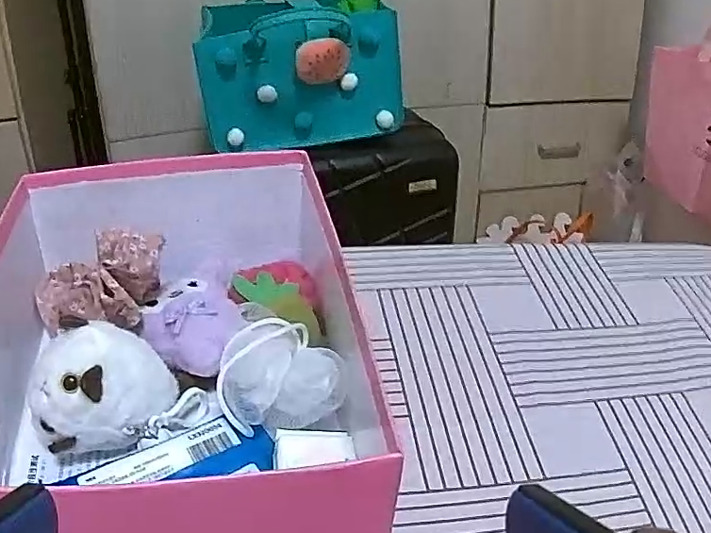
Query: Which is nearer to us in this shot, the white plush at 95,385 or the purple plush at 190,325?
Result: The white plush.
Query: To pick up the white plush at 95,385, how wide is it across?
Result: Approximately 0.082 m.
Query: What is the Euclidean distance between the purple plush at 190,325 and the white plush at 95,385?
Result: Approximately 0.085 m.
